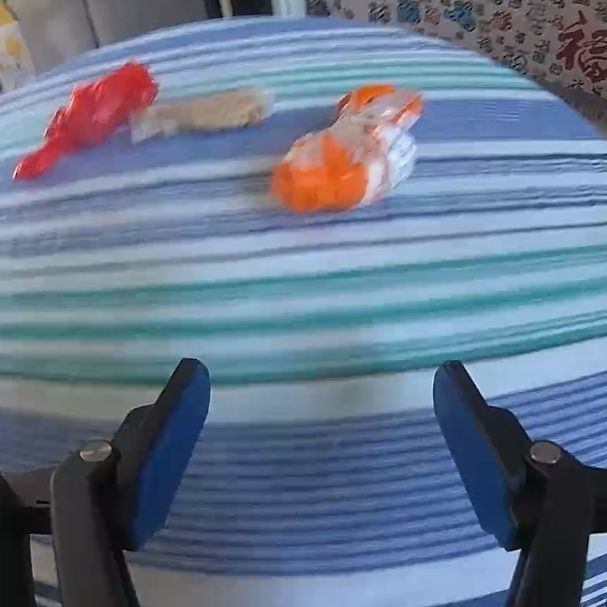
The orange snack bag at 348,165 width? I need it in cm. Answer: 3.8 cm
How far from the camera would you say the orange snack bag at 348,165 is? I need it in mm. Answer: 180 mm
